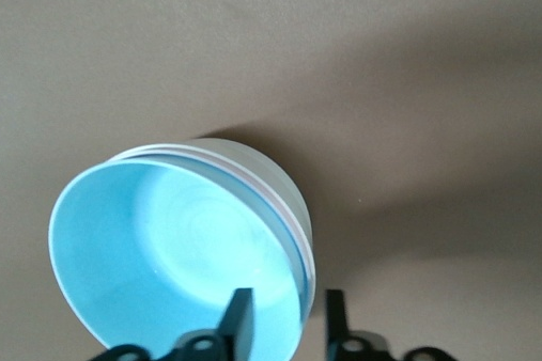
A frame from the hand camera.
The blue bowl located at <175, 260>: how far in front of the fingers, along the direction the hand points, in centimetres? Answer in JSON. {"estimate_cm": 6}
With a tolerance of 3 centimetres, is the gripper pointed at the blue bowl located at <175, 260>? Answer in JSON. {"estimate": false}
